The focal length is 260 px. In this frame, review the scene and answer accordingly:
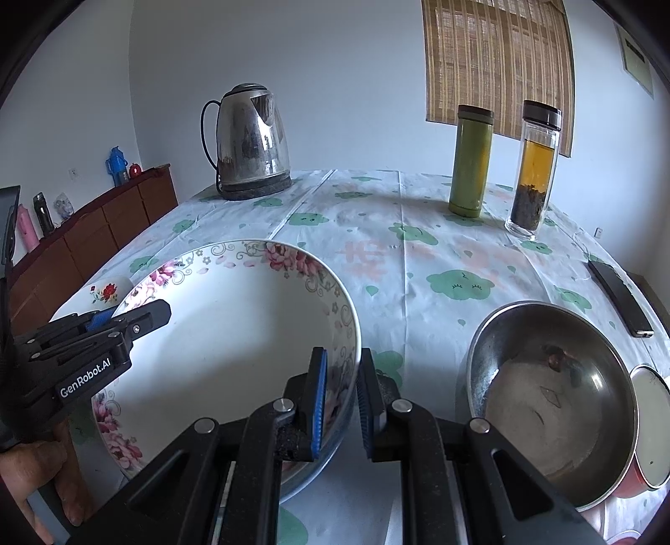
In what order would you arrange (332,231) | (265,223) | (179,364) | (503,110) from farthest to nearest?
(503,110)
(265,223)
(332,231)
(179,364)

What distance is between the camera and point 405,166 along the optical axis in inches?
60.27

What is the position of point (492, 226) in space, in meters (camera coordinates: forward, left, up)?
(0.351, -0.249, 0.100)

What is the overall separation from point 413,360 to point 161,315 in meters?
0.18

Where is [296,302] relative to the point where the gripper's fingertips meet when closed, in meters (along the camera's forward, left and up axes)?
(0.039, 0.028, 0.027)

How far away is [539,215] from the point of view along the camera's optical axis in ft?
0.97

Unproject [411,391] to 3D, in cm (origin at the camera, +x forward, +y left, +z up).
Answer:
(15.3, -4.8, -6.7)

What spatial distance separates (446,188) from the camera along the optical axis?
496 mm

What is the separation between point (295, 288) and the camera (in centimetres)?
17.2

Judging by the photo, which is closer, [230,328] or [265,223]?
[230,328]

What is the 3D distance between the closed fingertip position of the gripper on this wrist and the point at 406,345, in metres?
0.07

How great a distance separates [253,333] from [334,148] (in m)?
1.67

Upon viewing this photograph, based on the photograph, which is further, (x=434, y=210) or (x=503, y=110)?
(x=503, y=110)

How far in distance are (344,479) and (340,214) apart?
33.9cm

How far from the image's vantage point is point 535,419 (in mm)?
101

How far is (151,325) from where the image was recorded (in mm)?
137

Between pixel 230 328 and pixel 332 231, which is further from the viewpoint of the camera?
pixel 332 231

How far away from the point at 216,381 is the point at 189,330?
0.05 m

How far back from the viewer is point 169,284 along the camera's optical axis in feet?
0.55

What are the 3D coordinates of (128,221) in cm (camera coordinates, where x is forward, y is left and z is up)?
(147.4, 164.3, 52.3)

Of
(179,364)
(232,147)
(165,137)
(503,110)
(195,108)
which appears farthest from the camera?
(165,137)

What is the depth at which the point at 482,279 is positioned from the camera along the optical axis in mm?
240

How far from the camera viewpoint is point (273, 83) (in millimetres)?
1281

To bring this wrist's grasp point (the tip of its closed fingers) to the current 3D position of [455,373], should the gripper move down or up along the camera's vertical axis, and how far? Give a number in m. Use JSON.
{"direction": "down", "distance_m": 0.023}

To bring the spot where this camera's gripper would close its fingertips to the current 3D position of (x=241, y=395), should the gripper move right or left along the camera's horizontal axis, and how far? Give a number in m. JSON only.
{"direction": "left", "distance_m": 0.060}

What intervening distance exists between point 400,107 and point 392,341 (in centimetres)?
165.1

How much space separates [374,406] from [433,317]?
0.482 feet
